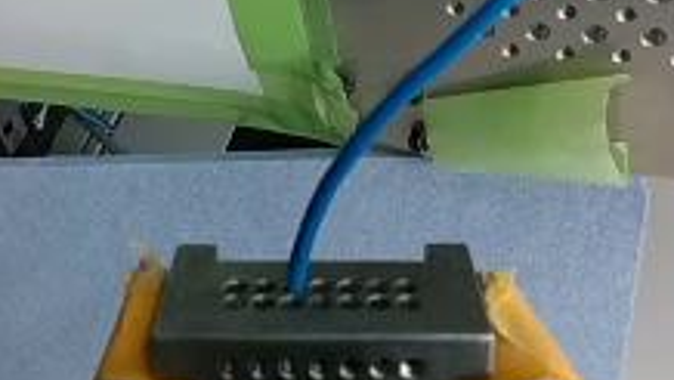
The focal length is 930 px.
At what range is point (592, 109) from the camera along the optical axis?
35.7cm

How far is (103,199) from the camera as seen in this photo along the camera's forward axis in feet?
1.489

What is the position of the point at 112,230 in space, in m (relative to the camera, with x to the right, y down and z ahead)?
(-0.113, 0.020, 0.468)

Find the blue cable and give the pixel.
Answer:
(456, 47)

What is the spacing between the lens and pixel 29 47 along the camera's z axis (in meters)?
0.443

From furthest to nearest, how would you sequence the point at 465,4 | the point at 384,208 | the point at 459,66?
1. the point at 384,208
2. the point at 459,66
3. the point at 465,4

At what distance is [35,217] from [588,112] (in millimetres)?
275

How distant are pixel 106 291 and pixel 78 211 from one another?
6.1 centimetres

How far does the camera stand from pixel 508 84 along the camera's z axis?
14.80 inches

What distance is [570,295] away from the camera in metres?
0.481

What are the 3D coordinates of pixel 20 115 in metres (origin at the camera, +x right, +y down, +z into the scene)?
(-0.331, -0.078, 0.962)

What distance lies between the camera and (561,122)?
0.367m

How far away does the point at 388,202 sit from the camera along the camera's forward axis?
0.447 meters

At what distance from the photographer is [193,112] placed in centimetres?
45.3

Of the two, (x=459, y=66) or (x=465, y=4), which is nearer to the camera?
(x=465, y=4)

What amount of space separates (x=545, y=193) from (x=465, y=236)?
0.048m

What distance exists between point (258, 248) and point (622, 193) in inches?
6.98

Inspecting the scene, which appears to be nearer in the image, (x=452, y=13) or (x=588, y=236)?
(x=452, y=13)
